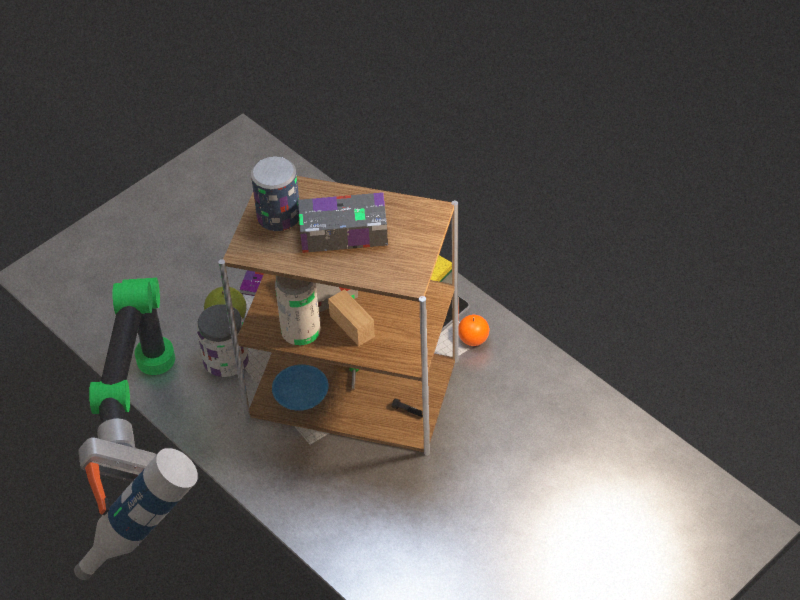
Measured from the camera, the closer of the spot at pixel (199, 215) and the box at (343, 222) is the box at (343, 222).
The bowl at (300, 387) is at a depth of three hundred seven centimetres.
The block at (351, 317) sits two hundred eighty-five centimetres from the camera.
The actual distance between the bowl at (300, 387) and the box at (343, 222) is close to forty-eight centimetres.
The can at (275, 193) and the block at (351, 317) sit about twenty-nine centimetres from each other.
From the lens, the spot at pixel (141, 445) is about three hundred eighty centimetres away.
